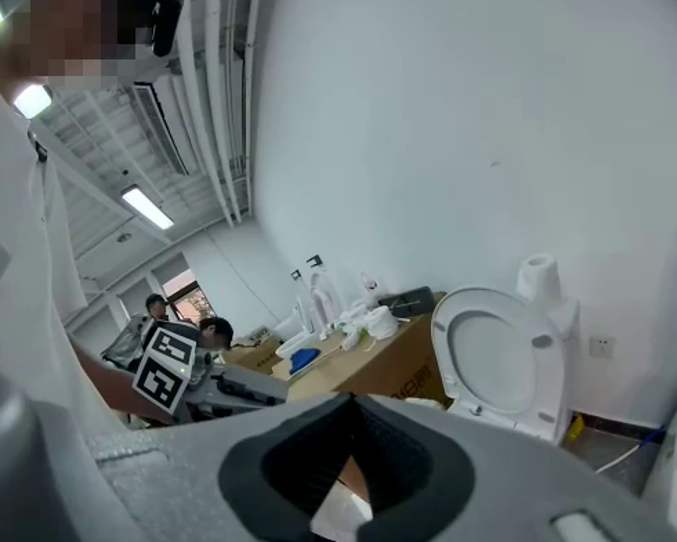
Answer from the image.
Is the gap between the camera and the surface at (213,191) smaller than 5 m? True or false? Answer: True.
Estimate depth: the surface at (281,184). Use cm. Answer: 190.6
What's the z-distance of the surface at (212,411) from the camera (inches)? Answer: 8.6
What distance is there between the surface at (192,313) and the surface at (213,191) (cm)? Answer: 231.2
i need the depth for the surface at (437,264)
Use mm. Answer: 820
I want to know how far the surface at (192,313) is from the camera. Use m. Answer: 3.599
